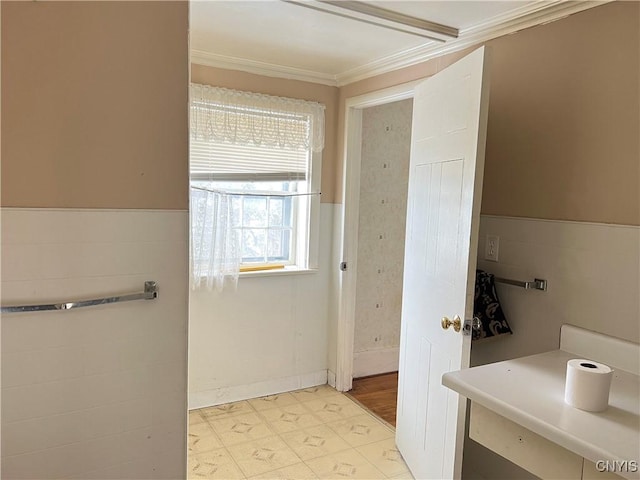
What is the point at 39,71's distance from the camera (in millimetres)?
1427

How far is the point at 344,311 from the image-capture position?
10.8ft

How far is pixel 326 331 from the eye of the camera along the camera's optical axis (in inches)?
134

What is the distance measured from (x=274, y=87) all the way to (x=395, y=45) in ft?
2.85

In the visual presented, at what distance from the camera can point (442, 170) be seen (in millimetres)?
2082

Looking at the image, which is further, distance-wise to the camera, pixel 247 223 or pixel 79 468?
pixel 247 223

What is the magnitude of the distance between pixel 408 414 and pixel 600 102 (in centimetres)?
171

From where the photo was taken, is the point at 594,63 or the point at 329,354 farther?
the point at 329,354

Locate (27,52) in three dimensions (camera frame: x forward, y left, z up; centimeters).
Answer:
(141, 90, 58)

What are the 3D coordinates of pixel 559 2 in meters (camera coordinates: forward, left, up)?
(1.82, -0.95, 0.95)

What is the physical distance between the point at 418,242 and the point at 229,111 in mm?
1421

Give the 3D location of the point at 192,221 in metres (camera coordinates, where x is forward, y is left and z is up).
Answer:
(2.74, 0.76, 0.11)

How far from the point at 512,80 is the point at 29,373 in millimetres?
2243

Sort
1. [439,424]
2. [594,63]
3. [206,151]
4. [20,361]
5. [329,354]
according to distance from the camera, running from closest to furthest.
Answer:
[20,361]
[594,63]
[439,424]
[206,151]
[329,354]

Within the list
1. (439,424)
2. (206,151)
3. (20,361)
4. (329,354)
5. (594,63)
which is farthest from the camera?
(329,354)

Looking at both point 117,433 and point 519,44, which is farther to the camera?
point 519,44

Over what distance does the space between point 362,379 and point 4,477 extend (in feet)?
8.30

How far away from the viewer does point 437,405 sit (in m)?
2.10

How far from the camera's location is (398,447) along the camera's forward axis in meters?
2.54

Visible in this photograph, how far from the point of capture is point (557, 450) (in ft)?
4.01

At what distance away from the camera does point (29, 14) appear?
140cm

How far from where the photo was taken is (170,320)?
1685 millimetres

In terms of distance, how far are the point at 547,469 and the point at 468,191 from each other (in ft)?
3.33
